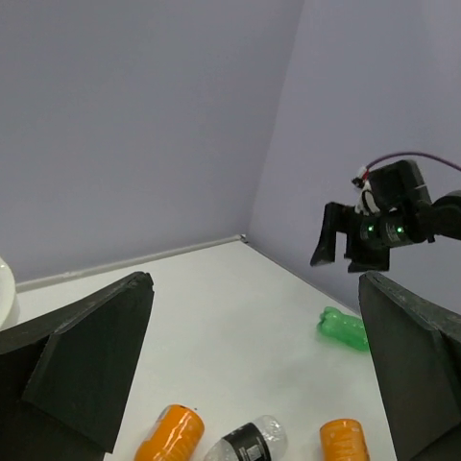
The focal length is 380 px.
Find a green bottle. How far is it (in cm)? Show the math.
Location: (342, 327)
Endpoints: (340, 341), (352, 315)
Span in pixels = √((352 − 340)² + (341 − 315)²) = 29 px
True span ≈ 6.2 cm
Depth = focal length × true span / span in pixels = 380 × 6.2 / 29 = 81.2 cm
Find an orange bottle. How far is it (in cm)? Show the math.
Location: (342, 439)
Endpoints: (321, 439), (364, 439)
Span in pixels = 364 − 321 = 43 px
True span ≈ 5.9 cm
Depth = focal length × true span / span in pixels = 380 × 5.9 / 43 = 52.1 cm
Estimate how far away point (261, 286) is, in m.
0.942
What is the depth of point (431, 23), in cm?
77.2
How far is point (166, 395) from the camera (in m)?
0.580
